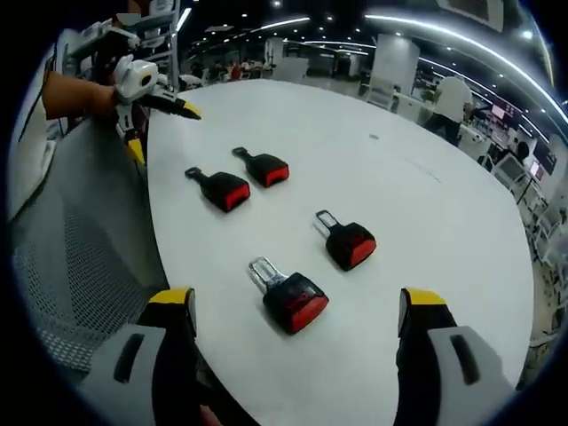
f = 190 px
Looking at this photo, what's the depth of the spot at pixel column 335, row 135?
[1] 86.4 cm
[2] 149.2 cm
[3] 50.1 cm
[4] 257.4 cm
3

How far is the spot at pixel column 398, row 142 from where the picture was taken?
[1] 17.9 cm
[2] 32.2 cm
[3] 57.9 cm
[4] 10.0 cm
3

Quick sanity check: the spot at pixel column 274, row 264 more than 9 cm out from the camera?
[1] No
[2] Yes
2

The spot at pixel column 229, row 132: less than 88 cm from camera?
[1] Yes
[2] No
1

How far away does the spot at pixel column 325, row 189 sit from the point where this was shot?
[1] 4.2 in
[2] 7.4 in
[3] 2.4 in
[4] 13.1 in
4

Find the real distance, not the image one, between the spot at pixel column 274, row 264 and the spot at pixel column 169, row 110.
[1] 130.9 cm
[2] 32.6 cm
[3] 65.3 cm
2

